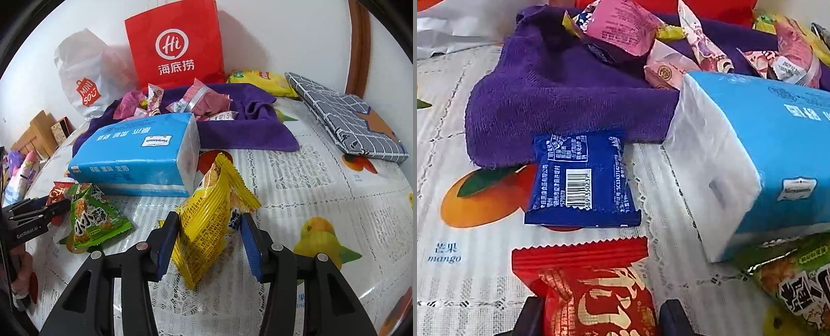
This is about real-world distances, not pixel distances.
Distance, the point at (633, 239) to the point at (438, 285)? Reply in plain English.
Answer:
That's roughly 8.6 cm.
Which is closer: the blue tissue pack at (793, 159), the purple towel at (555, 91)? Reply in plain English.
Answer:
Should be the blue tissue pack.
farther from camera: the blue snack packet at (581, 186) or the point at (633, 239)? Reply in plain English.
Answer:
The blue snack packet at (581, 186) is the more distant one.
